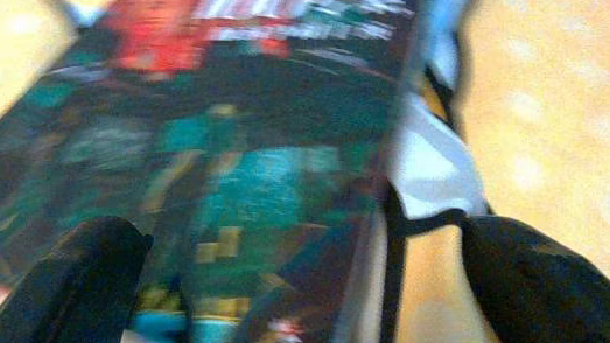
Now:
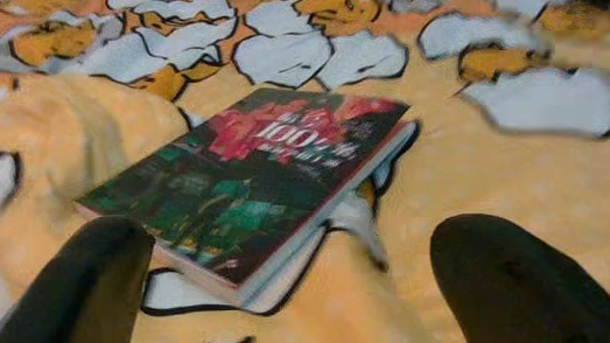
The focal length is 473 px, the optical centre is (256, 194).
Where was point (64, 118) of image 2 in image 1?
out of view
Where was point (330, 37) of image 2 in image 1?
out of view
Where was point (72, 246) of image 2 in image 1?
on the gripper
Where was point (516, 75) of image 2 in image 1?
out of view
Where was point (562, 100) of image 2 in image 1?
out of view
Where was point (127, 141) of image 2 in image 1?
out of view
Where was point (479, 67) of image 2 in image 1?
out of view
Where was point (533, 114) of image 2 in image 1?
out of view
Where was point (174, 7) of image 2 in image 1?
out of view
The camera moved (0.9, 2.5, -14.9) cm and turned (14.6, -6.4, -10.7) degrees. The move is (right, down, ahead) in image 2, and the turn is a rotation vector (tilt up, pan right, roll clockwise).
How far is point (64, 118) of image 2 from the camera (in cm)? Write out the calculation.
Match in image 1: out of view, so can't triangulate
Depth by eye ≈ 34.1 cm
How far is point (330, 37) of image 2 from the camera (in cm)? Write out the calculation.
Match in image 1: out of view, so can't triangulate
Depth by eye ≈ 51.8 cm
